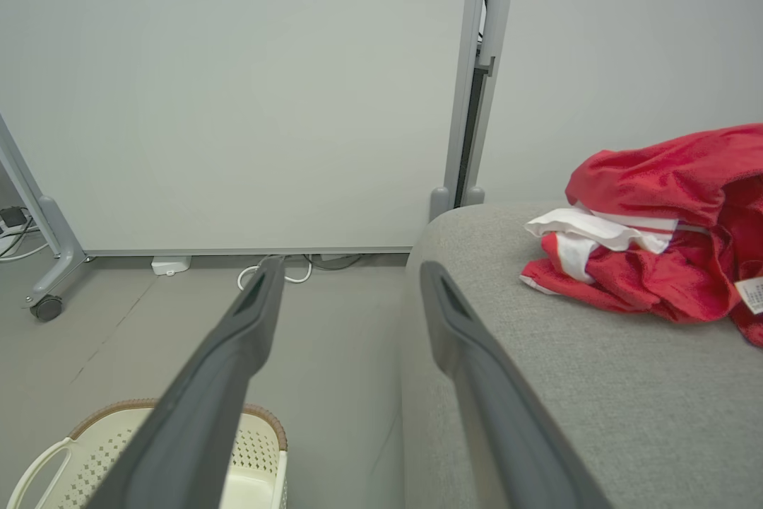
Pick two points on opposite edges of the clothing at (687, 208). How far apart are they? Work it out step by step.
Real size ≈ 14.5 cm
Opposite edges: (662, 316), (706, 132)
Apparent size = √((706 − 662)² + (316 − 132)²) = 189 px
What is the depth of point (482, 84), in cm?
63.9
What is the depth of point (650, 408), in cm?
21.5
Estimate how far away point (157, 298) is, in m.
0.863
